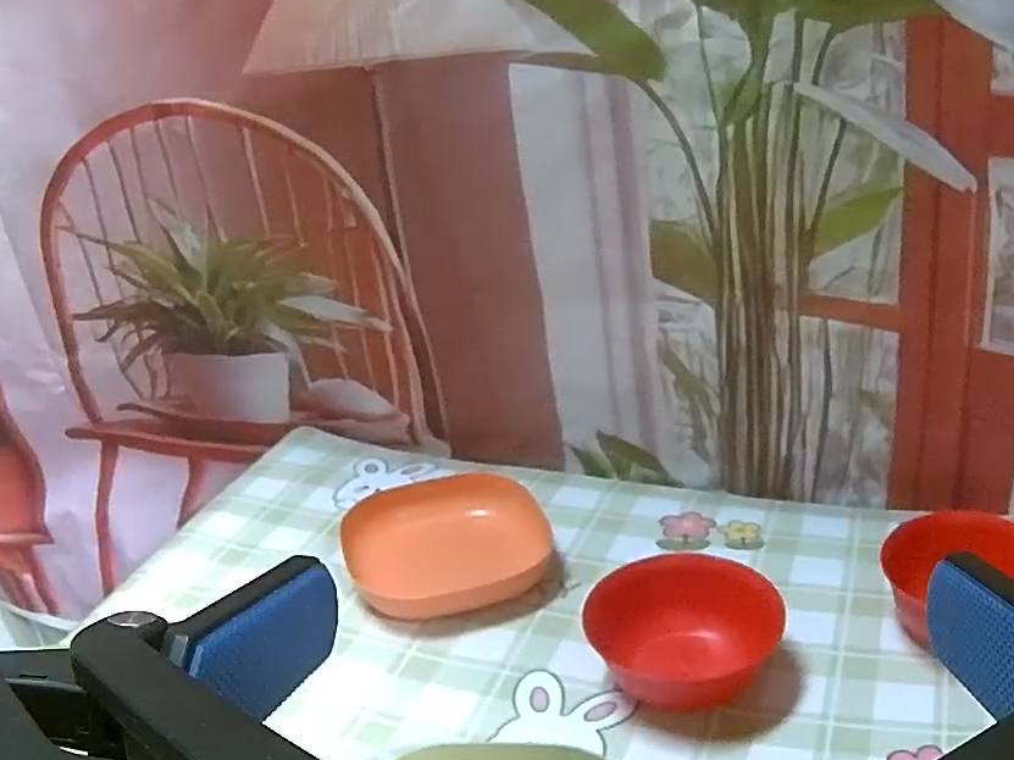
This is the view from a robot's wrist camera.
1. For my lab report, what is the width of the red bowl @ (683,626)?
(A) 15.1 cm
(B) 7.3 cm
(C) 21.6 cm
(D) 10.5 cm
(D)
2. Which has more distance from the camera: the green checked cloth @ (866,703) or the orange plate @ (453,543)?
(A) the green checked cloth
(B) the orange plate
(B)
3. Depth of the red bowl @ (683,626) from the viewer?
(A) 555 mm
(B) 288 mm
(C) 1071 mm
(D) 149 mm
(A)
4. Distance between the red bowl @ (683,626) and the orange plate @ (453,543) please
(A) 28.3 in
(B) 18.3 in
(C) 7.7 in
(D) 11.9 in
(C)
